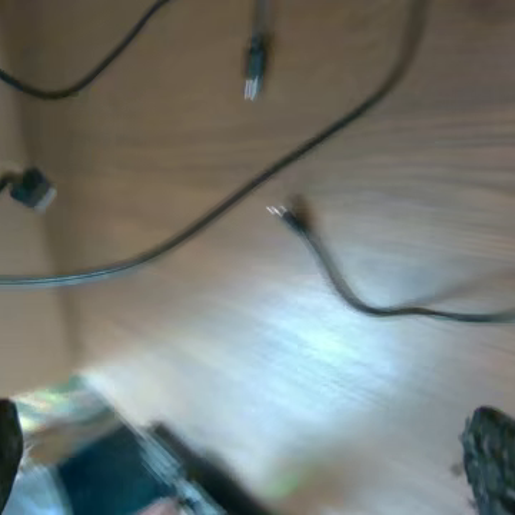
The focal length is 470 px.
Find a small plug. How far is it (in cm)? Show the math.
Position in the image: (256, 56)
Edges: (253, 99), (258, 34)
Size in pixels = √((258 - 253)² + (99 - 34)²) = 65 px
True size ≈ 3.9 cm
Distance from the camera = focal length · true size / size in pixels = 470 · 3.9 / 65 = 28.2 cm
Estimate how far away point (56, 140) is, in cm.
62.4
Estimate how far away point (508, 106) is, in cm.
18.5
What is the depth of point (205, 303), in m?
0.420
